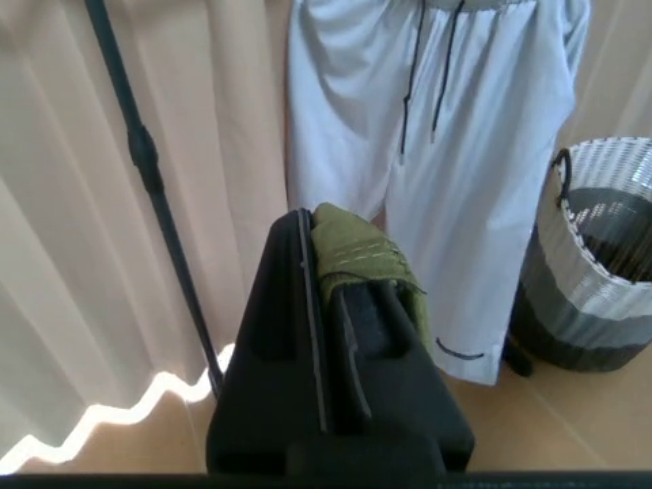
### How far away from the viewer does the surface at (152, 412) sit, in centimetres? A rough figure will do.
116 cm

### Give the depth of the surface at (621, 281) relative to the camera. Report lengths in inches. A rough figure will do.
34 in

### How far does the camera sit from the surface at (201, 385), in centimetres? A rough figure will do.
120 cm

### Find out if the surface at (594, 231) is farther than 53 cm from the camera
Yes

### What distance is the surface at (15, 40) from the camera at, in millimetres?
589 mm

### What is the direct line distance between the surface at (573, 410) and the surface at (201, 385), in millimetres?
939 mm

